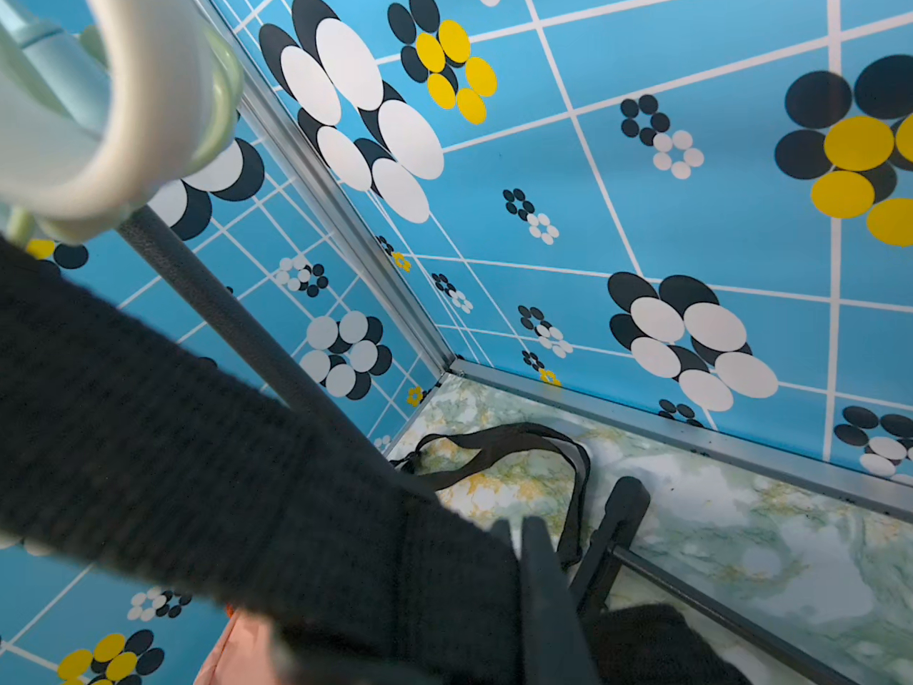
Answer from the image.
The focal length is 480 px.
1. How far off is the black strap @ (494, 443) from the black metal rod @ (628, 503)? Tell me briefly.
The black metal rod @ (628, 503) and the black strap @ (494, 443) sit about 192 millimeters from each other.
